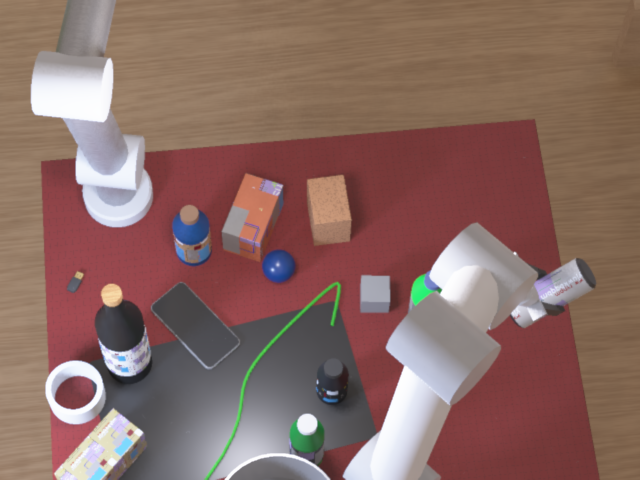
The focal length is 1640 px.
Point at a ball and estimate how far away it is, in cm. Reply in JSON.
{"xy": [278, 266], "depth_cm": 274.7}
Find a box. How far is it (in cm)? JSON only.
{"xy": [252, 217], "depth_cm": 275.7}
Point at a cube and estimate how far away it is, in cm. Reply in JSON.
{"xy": [375, 294], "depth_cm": 273.6}
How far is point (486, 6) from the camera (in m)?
3.939
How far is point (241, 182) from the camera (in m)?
2.872
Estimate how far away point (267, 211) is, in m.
2.762
